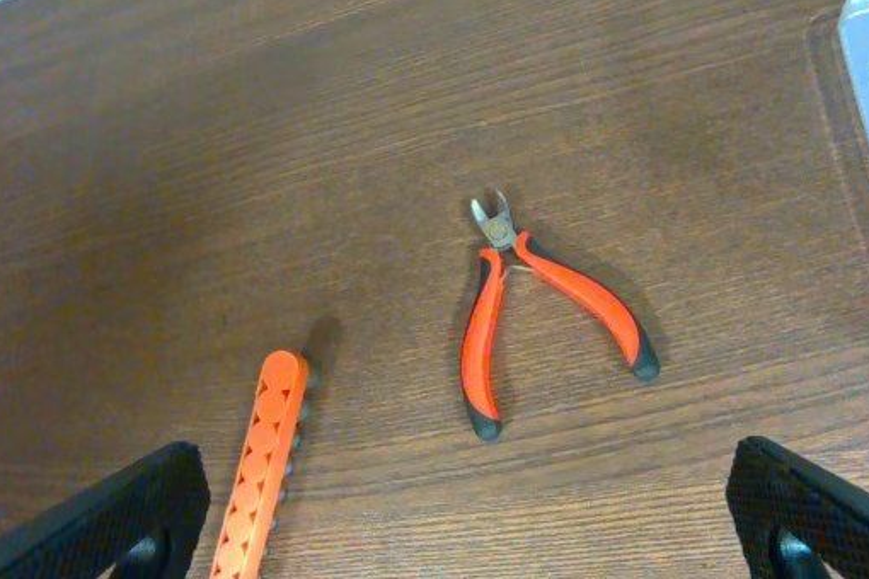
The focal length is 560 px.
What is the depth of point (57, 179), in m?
0.375
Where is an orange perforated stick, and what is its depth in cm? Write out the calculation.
Pixel: (278, 411)
Endpoints: (241, 462), (285, 474)
Size in the image = sqrt((285 - 241)**2 + (474 - 462)**2) = 46 px
Physical size ~ 2.0 cm
Distance = focal length * physical size / size in the image = 560 * 2.0 / 46 = 24.3 cm
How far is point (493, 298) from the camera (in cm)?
24.4
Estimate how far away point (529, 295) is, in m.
0.250
